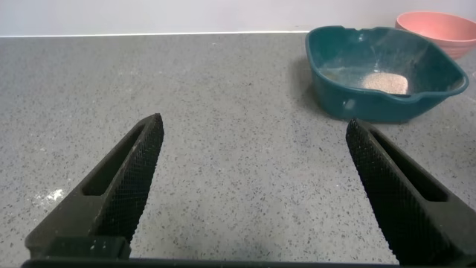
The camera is 10.3 in above the countertop.
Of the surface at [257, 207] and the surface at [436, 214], the surface at [257, 207] is lower.
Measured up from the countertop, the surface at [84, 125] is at 0.0 in.
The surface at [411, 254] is 7.1 in above the countertop.
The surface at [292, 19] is 1.2 in above the countertop.
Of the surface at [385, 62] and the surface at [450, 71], the surface at [385, 62] is lower.
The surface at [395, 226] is 7.0 in above the countertop.
